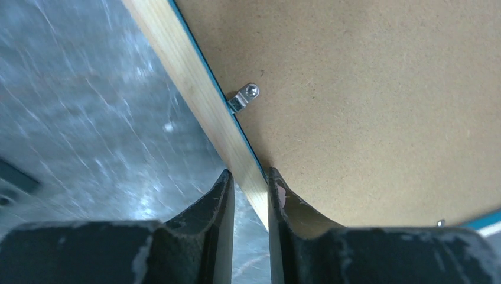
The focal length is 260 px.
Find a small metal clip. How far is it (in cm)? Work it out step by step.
Pixel: (247, 93)
Edges: (231, 108), (256, 85)
Span in pixels = √((256 − 231)² + (108 − 85)²) = 34 px
Actual span ≈ 1.8 cm
Depth = focal length × actual span ÷ span in pixels = 260 × 1.8 ÷ 34 = 13.8 cm
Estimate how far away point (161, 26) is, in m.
0.11
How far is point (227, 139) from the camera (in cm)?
13.7
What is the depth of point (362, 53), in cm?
13.1
